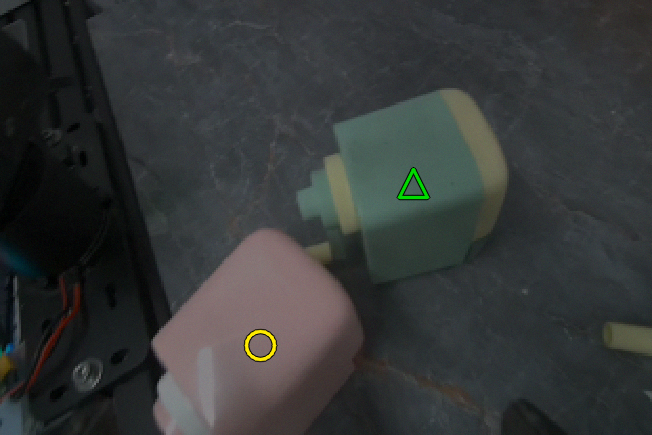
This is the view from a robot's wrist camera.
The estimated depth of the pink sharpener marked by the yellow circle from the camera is 14 centimeters.
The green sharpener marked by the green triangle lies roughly 9 centimeters from the fingertips.
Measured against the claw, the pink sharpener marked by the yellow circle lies left.
